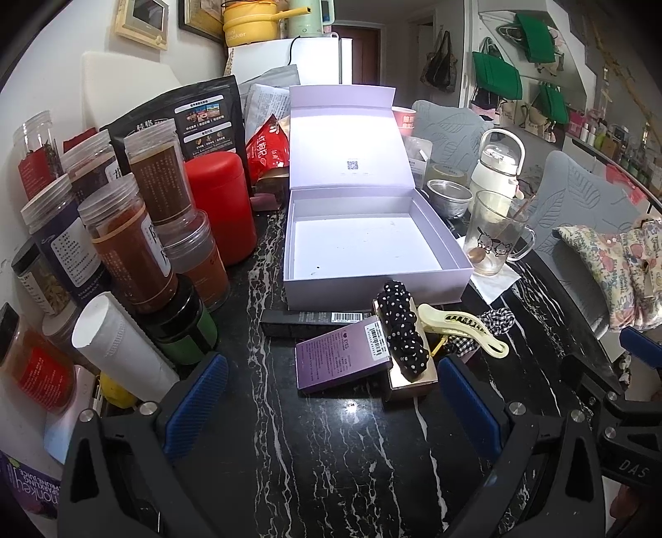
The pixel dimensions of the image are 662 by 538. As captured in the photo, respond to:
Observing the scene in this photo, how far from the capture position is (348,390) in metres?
0.230

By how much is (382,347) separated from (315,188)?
11.90 inches

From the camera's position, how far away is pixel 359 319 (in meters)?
0.259

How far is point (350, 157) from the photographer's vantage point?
0.424 meters

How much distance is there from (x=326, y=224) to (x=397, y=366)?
28.4 cm

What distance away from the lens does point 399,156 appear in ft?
1.416

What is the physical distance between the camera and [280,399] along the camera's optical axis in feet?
0.733

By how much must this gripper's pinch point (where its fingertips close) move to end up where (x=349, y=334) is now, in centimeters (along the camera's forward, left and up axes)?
(10.1, -1.9, -1.6)

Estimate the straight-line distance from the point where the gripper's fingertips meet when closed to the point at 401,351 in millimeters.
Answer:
99

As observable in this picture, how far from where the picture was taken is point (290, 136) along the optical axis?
1.413 ft

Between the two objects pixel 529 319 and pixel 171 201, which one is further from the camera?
pixel 529 319

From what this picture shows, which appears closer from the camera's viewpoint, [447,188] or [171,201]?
[171,201]

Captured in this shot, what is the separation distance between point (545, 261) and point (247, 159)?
2.437ft

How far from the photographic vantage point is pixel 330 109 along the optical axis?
453mm

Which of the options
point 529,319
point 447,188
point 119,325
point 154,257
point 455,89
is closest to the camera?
point 119,325

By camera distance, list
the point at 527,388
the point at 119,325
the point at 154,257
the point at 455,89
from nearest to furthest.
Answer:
the point at 119,325 < the point at 154,257 < the point at 527,388 < the point at 455,89

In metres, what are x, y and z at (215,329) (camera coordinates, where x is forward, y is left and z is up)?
(0.268, 0.131, -0.057)

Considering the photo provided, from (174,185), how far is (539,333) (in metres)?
0.484

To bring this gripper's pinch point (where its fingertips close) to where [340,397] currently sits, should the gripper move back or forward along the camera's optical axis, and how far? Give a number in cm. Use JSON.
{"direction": "forward", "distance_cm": 9.5}

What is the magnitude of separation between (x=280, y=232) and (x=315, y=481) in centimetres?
36.6

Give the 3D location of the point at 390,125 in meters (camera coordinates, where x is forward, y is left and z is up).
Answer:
(0.449, -0.128, 0.323)

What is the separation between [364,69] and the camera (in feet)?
9.153

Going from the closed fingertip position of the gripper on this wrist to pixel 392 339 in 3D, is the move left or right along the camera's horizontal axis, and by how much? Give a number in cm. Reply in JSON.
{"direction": "right", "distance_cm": 5.5}

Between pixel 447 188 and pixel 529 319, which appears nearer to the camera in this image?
pixel 529 319

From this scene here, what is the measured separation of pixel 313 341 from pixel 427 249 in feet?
0.797

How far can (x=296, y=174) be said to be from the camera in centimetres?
41.3

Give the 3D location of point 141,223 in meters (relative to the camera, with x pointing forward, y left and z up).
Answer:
(0.160, 0.152, 0.045)
